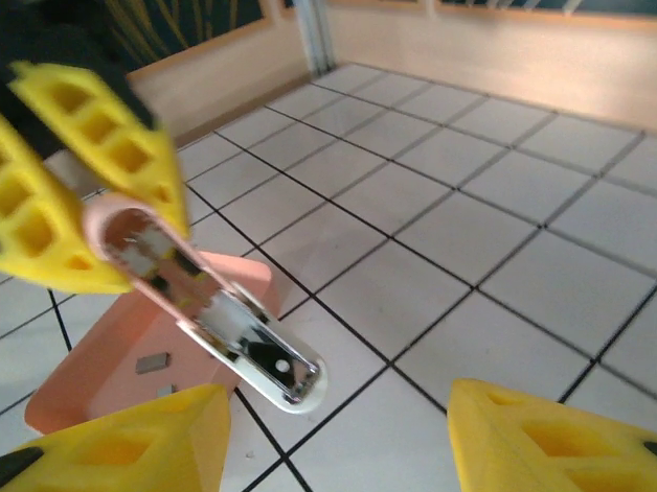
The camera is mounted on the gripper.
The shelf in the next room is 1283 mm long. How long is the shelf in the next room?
1283 mm

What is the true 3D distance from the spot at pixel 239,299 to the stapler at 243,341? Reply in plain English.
I get 0.7 inches.

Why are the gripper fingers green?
They're yellow, not green.

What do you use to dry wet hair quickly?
A hair dryer

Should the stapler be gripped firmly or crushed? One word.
Firmly

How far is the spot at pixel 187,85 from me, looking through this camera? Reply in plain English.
27.3 inches.

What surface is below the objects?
White tiles with dark lines

